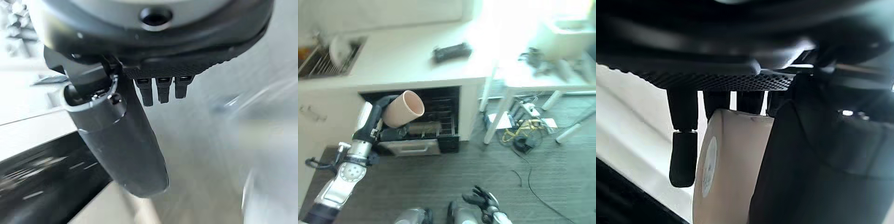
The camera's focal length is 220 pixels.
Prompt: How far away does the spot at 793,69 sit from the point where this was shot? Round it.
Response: about 0.07 meters

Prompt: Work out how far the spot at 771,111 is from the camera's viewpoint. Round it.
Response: about 0.14 meters

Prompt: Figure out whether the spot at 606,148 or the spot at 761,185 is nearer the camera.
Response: the spot at 761,185

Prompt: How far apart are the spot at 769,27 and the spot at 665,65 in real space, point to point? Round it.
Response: about 0.03 meters

